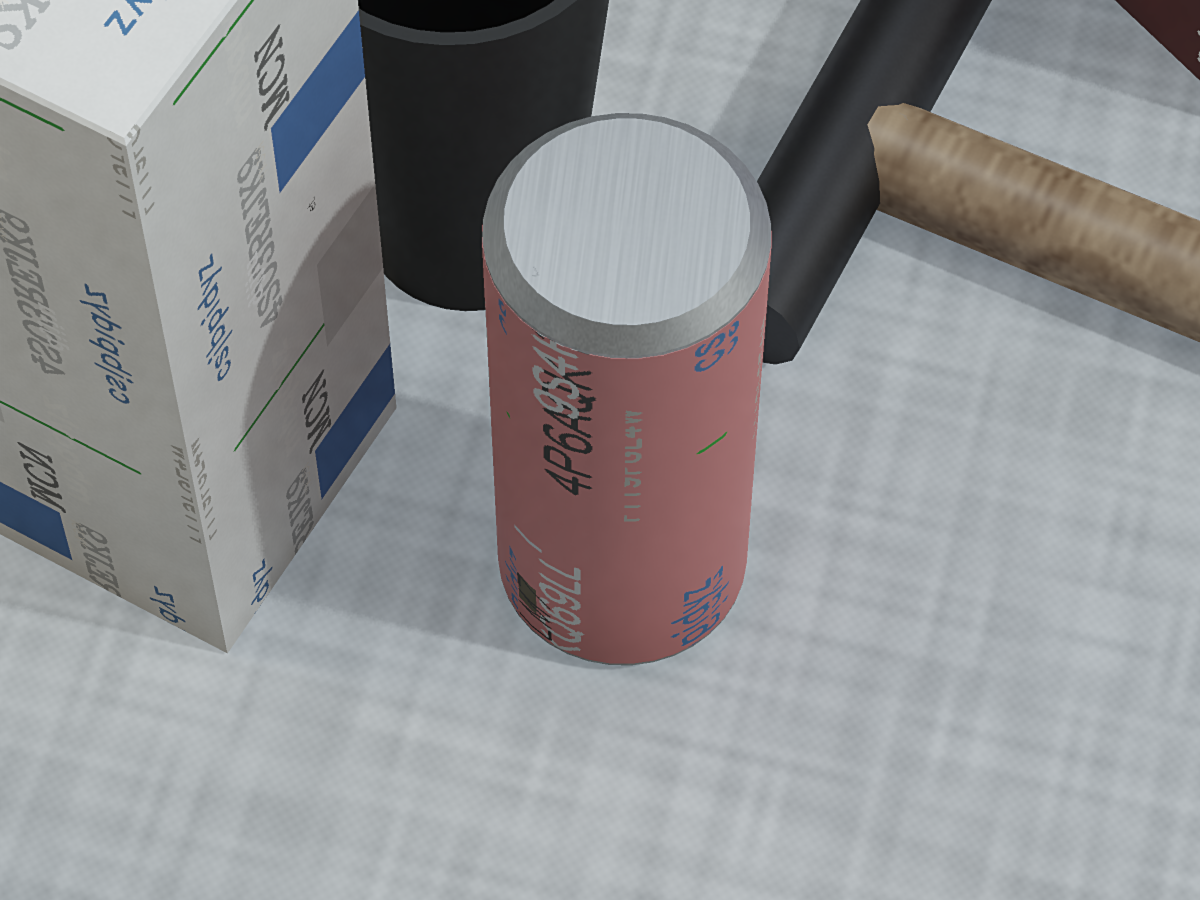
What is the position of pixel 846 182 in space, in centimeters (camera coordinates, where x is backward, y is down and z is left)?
(-79.4, -5.9, -5.4)

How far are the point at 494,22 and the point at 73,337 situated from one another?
158mm

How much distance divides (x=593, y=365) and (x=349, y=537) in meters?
0.140

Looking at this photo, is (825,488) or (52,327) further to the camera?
(825,488)

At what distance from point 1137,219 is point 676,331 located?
6.93 inches

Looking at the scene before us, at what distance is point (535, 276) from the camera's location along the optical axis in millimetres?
652

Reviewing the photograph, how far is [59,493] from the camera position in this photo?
740mm

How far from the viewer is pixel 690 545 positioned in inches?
28.32

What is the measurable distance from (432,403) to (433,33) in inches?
4.56

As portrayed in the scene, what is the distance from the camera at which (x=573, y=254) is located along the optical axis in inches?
25.78

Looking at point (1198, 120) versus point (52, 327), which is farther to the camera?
point (1198, 120)

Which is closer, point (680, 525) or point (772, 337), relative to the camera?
point (680, 525)

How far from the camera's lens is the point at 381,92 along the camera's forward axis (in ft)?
2.381

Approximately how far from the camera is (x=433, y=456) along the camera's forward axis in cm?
78.8

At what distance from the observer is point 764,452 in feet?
2.587

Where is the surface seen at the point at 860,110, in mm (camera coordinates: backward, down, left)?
(-801, -75, -58)

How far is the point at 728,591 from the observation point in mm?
754
